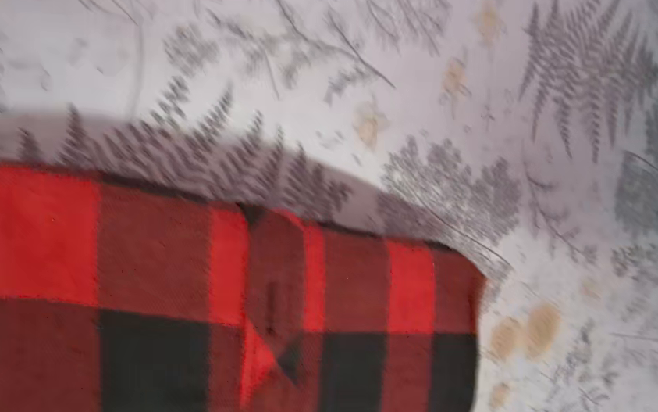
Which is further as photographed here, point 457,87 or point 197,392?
point 457,87

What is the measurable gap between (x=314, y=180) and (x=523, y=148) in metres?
0.154

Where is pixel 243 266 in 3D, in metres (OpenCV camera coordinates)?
(-0.033, 0.021, 0.189)

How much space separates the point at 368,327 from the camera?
0.227 metres

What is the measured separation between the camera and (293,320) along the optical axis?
0.663ft

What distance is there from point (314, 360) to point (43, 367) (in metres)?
0.104

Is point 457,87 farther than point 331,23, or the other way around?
point 457,87

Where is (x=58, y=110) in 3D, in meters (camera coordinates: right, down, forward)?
(-0.096, -0.032, 0.175)

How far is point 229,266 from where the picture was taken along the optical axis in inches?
7.32

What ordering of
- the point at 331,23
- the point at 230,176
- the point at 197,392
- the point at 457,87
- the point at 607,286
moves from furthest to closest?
the point at 607,286 → the point at 457,87 → the point at 331,23 → the point at 230,176 → the point at 197,392

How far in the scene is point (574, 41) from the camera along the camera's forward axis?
0.360m

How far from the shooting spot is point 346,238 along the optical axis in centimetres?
22.2

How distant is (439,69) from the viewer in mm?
293

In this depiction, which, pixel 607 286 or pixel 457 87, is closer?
pixel 457 87

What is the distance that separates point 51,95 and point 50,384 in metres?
0.093

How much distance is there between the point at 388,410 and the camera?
9.40 inches

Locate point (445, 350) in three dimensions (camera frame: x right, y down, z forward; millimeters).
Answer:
(53, 66, 261)

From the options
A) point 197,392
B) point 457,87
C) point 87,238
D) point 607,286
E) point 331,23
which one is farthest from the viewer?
point 607,286

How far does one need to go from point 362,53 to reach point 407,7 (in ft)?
0.111

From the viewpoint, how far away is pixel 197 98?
20.9cm

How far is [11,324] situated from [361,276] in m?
0.136

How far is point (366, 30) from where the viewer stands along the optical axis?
0.259m
